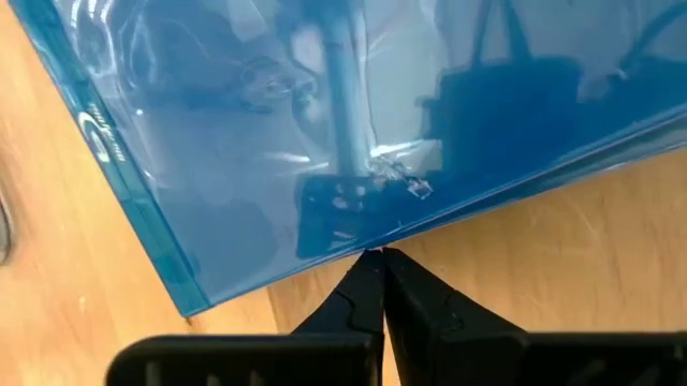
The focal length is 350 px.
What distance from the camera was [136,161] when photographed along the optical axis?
0.134 m

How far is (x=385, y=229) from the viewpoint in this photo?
109mm

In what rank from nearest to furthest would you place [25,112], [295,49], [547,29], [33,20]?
[547,29], [295,49], [33,20], [25,112]

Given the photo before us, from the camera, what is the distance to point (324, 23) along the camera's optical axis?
0.101 metres

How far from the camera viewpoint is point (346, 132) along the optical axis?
0.352ft

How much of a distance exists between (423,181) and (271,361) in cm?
7.6

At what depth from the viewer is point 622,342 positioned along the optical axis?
1.39 inches

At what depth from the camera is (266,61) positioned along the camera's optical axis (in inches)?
4.31

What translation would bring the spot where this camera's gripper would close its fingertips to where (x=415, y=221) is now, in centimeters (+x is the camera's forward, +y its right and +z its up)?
(-0.4, 1.1, 1.2)

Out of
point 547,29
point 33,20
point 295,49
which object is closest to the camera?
point 547,29

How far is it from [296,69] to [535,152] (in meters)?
0.073

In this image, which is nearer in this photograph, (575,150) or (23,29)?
(575,150)

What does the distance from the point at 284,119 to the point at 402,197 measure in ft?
0.149

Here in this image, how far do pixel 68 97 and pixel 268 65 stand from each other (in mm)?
88

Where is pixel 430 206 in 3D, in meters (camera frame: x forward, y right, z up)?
(0.103, 0.025, -0.003)

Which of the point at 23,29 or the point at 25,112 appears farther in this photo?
the point at 25,112

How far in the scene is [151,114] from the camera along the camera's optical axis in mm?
127

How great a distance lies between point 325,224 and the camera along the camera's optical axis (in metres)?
0.116

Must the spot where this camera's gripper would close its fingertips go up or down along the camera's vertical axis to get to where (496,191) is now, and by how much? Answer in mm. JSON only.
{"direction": "up", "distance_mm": 21}

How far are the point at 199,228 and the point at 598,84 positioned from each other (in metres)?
0.133

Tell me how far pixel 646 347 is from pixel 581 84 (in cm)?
7.1

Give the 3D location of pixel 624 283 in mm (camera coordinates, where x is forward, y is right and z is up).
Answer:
(93, 75, -23)

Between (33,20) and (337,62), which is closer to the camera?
(337,62)

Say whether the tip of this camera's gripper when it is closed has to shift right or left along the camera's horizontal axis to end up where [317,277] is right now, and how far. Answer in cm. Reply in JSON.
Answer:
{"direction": "left", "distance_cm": 2.1}

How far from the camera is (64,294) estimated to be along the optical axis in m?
0.181

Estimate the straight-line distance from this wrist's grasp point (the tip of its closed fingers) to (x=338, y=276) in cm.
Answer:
2.0

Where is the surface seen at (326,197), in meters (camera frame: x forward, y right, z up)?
(0.114, -0.006, 0.000)
